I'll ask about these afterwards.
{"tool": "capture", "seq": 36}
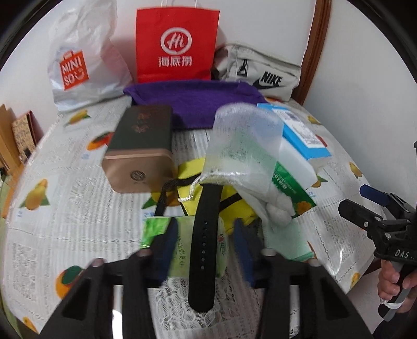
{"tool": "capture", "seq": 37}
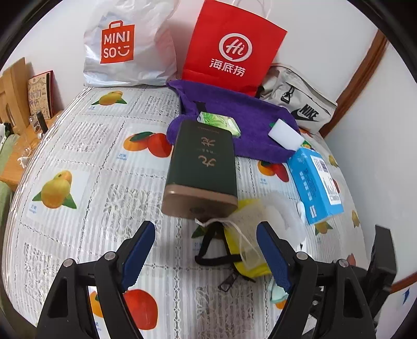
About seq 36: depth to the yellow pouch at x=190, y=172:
0.196 m
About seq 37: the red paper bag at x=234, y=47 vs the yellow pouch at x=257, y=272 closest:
the yellow pouch
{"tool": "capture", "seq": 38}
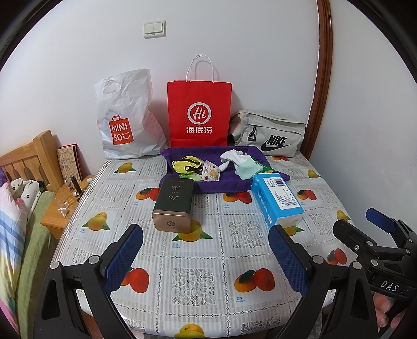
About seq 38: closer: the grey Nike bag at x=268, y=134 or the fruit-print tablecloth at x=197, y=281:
the fruit-print tablecloth
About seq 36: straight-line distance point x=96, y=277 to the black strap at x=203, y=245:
0.083 m
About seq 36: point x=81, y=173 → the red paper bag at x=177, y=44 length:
0.401 m
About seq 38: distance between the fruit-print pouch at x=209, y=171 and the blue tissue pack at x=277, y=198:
0.208 m
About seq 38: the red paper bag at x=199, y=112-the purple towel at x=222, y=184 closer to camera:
the purple towel
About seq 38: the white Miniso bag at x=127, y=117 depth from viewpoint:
0.443 m
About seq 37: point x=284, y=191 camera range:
0.290 m
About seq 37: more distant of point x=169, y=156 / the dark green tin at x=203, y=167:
point x=169, y=156
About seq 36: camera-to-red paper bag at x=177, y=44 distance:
0.317 m
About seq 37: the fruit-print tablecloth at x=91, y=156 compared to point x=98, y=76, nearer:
the fruit-print tablecloth at x=91, y=156
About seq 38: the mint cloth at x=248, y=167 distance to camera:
0.469 m
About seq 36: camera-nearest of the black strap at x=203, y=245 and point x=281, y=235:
the black strap at x=203, y=245
